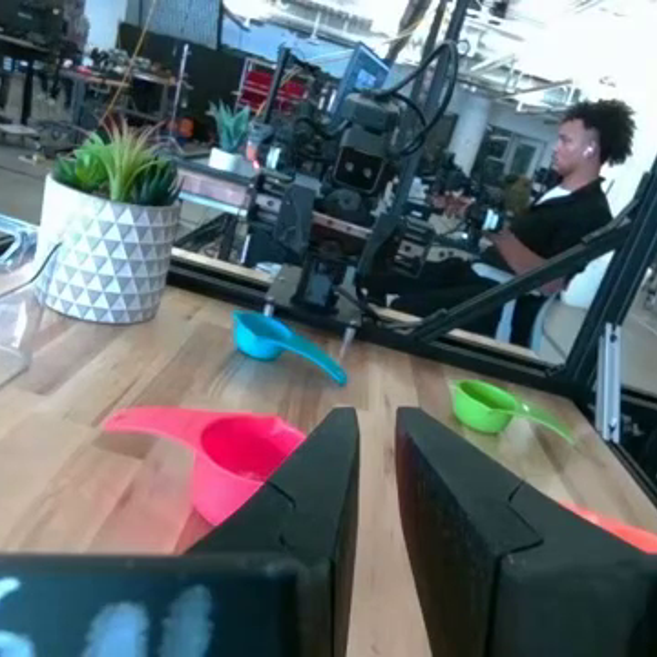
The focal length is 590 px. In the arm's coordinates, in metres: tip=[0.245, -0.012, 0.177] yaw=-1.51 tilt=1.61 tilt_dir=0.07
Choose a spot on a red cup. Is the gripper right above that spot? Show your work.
Red cup: pixel (241, 444)
Where the gripper would land: below the picture
Offset right in the picture: about -0.029 m
Offset up in the picture: about 0.259 m
Picture right, in the arm's axes = (cos(yaw), sin(yaw)) = (cos(-1.51), sin(-1.51)) = (0.061, -0.998)
Picture up, in the arm's axes = (-sin(yaw), cos(yaw)) = (0.998, 0.061)
Move = offset right * picture right + offset up * picture up = -0.029 * (0.061, -0.998) + 0.259 * (0.998, 0.061) = (0.257, 0.045) m
Goal = tip + move = (0.245, -0.012) + (0.257, 0.045) = (0.502, 0.033) m
Length of the move = sqrt(0.257^2 + 0.045^2) = 0.261 m
Lined up (within 0.02 m)? 0.261 >= 0.02, so no
